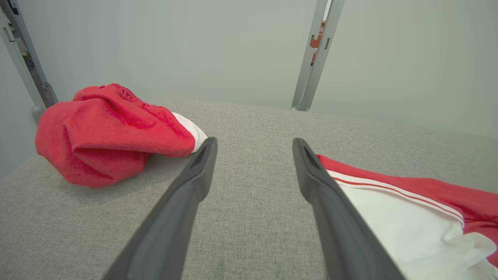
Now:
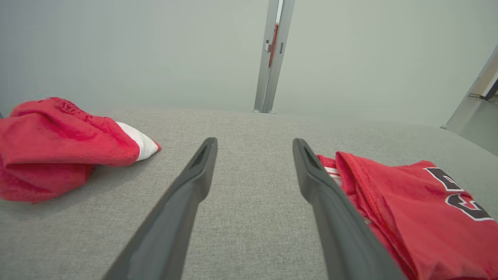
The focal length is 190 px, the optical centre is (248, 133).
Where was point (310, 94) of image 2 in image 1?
[353, 94]
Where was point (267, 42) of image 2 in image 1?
[313, 36]
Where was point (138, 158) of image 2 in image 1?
[194, 150]
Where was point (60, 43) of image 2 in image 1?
[111, 33]
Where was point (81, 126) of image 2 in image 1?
[142, 114]
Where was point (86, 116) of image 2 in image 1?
[143, 105]
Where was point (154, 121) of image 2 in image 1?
[201, 114]
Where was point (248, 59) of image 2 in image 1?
[291, 54]
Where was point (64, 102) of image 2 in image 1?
[123, 89]
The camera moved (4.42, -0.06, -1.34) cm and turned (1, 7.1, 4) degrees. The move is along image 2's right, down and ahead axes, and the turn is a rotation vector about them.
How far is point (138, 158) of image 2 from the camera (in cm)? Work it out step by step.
Same point in image 1: (194, 150)
Lens distortion: small
Without the rotation = (194, 150) rotated by (-1, -7.1, -4) degrees = (169, 159)
Parallax in x = 169 - 138 = 31 px
Pixels from centre = 169 - 248 = -79 px
Depth = (focal length × move right - pixels from centre × move ahead) / parallax = (190 × 4.42 - (-79) × (-1.34)) / 31 = (839.8 - 105.86) / 31 = 733.94 / 31 = 23.7 cm
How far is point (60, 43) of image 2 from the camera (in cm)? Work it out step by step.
Same point in image 1: (111, 33)
Lens distortion: too large to triangulate
Depth ≈ 57.8 cm
